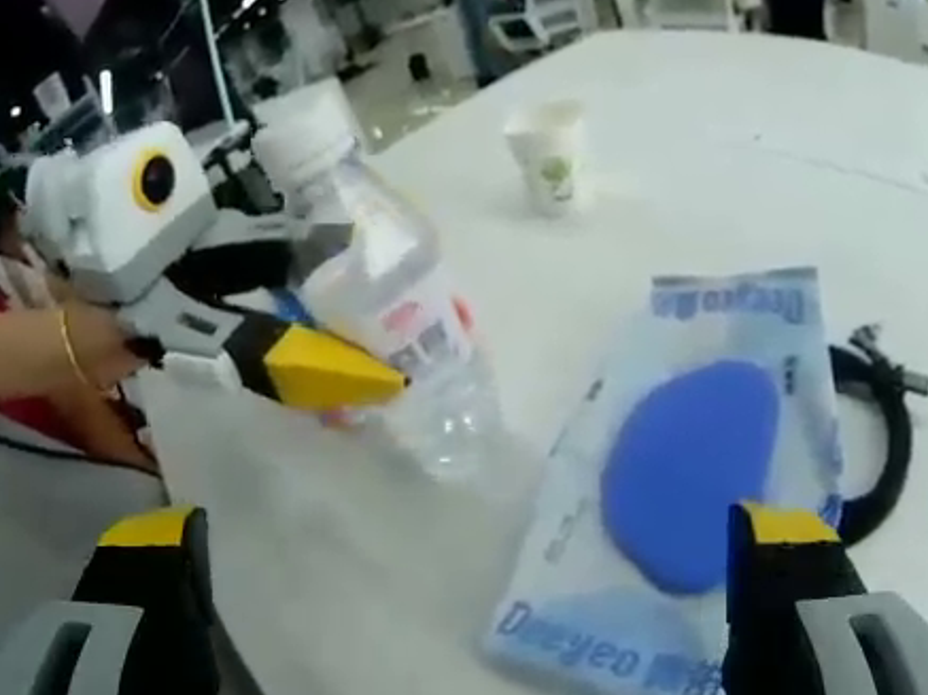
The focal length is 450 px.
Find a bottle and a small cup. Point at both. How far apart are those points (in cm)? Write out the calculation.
Bottle: pixel (372, 281), depth: about 13.8 cm
Small cup: pixel (546, 134), depth: about 31.8 cm
Gap in the image plane: about 15.6 cm
Depth gap = 31.8 - 13.8 = 18.0 cm
Total distance = sqrt(gap in the image plane^2 + depth gap^2) = sqrt(15.6^2 + 18.0^2) = 23.8 cm
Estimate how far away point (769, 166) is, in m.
0.325
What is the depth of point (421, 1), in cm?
404.0
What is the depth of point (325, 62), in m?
4.321
